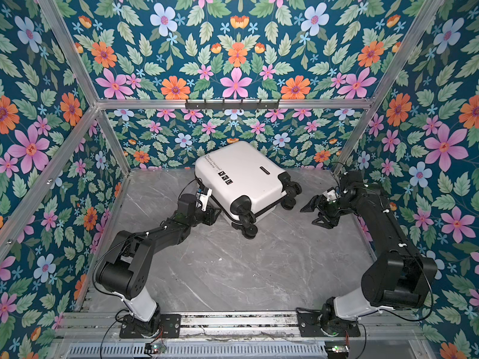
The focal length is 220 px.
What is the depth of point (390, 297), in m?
0.448
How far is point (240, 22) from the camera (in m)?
0.727
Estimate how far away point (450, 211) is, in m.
0.653
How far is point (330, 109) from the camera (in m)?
0.986
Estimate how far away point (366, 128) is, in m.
1.017
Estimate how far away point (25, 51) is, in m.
0.638
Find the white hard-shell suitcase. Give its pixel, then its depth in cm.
(241, 179), 90.1 cm
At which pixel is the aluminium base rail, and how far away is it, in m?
(76, 325), 0.765 m
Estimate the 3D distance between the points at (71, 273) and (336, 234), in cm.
109.8
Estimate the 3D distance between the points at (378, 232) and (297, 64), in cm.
66.6
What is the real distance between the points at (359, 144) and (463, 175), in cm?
49.6
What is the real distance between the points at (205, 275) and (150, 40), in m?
0.888
